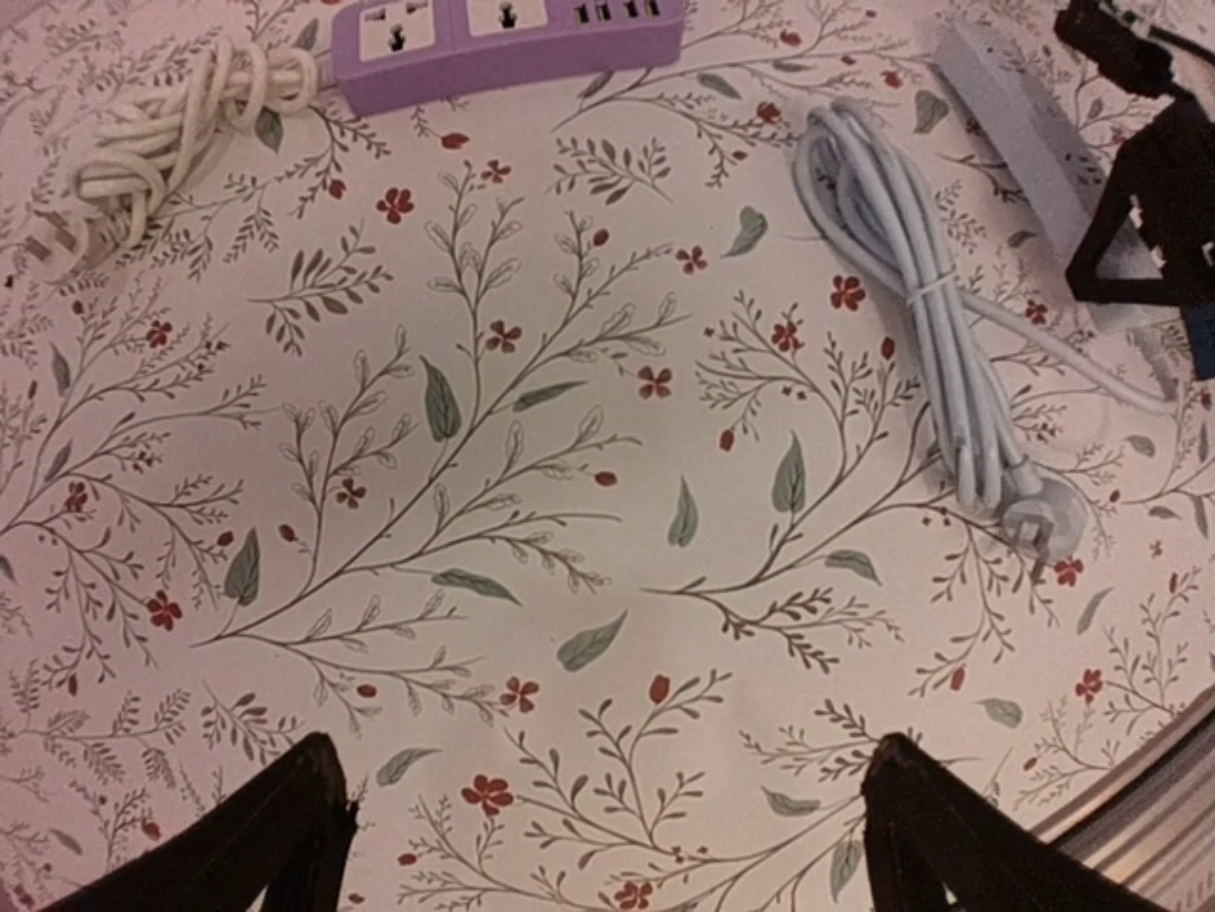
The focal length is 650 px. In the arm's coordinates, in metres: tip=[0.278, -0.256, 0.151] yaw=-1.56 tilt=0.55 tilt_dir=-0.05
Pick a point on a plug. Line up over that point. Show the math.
Plug: at (1045, 523)
Going straight down, the gripper lands at: (592, 631)
Gap right in the picture ~ 0.186 m
Gap up in the picture ~ 0.037 m
Picture right, in the arm's axes = (cos(yaw), sin(yaw)) = (cos(-1.56), sin(-1.56)) = (0.011, -1.000)
Picture up, in the arm's axes = (-sin(yaw), cos(yaw)) = (1.000, 0.011)
Move = gap right * picture right + gap up * picture up = 0.186 * (0.011, -1.000) + 0.037 * (1.000, 0.011) = (0.039, -0.186) m
Goal = tip + move = (0.278, -0.256) + (0.039, -0.186) = (0.317, -0.442) m
Length of the move = sqrt(0.039**2 + (-0.186)**2) = 0.190 m
Lined up before the move (within 0.02 m)? 0.190 >= 0.02, so no
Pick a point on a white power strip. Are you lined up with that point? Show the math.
White power strip: at (1039, 143)
Going straight down, the gripper lands at: (592, 631)
Gap right in the picture ~ 0.200 m
Gap up in the picture ~ 0.204 m
Picture right, in the arm's axes = (cos(yaw), sin(yaw)) = (cos(-1.56), sin(-1.56)) = (0.011, -1.000)
Picture up, in the arm's axes = (-sin(yaw), cos(yaw)) = (1.000, 0.011)
Move = gap right * picture right + gap up * picture up = 0.200 * (0.011, -1.000) + 0.204 * (1.000, 0.011) = (0.206, -0.198) m
Goal = tip + move = (0.278, -0.256) + (0.206, -0.198) = (0.484, -0.454) m
Length of the move = sqrt(0.206**2 + (-0.198)**2) = 0.286 m
Lined up (within 0.02 m)? 0.286 >= 0.02, so no
